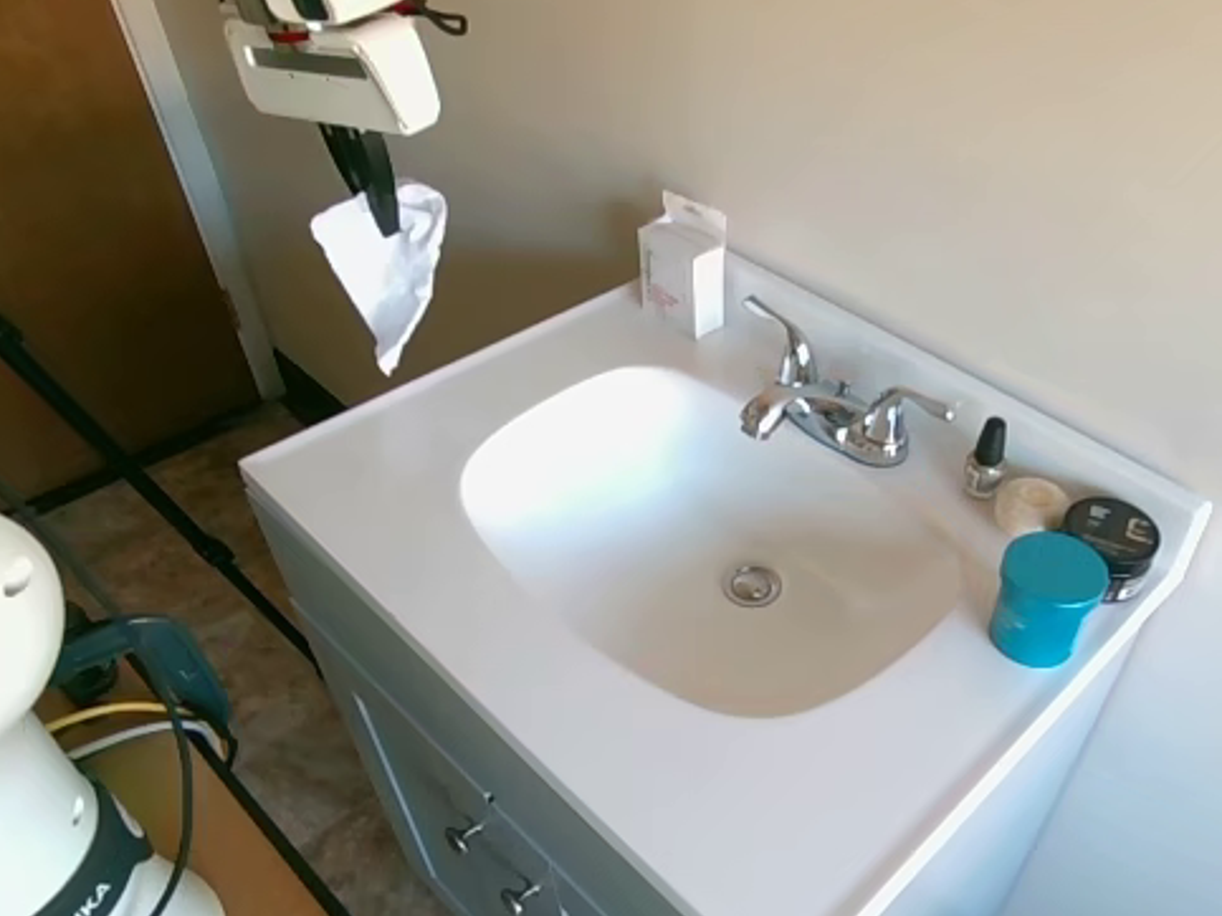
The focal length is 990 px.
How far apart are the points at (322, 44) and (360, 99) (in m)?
0.04
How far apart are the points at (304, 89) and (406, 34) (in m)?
0.12
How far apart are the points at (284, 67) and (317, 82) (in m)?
0.04
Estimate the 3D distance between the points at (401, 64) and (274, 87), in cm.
15.2
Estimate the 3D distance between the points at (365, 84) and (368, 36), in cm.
4.0
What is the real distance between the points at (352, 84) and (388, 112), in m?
0.04
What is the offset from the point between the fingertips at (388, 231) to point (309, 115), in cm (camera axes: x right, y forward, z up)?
-3.8, -6.9, 7.0
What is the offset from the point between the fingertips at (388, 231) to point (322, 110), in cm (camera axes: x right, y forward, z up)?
-2.1, -8.3, 6.8
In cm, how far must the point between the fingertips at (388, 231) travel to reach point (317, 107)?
11.1
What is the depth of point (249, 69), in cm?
80.3
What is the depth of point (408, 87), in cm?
73.0
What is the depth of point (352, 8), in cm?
69.0
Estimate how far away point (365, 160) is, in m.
0.81
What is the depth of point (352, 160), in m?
0.81
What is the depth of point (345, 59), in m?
0.73
